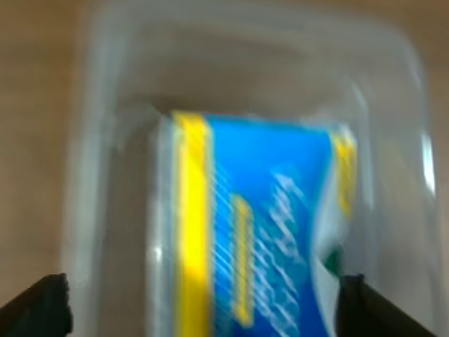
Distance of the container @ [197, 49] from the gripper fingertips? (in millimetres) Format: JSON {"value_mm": 191}
